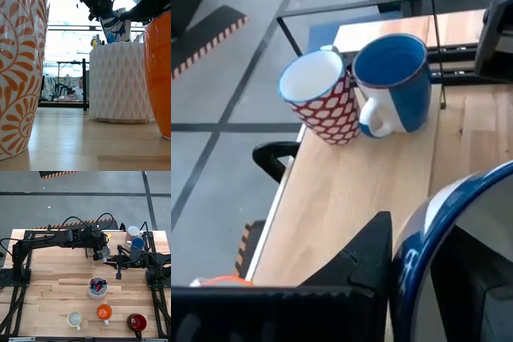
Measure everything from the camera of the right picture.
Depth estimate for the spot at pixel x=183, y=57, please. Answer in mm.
The camera is 2736 mm from the spot at pixel x=183, y=57.
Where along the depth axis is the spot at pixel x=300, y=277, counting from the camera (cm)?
36.7 cm.
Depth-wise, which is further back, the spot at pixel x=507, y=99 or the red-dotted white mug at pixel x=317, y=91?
the spot at pixel x=507, y=99
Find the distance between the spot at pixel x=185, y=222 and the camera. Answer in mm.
Estimated at 1757 mm.
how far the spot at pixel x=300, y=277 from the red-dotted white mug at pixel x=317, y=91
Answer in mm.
Just about 219 mm.
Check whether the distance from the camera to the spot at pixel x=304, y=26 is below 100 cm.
no
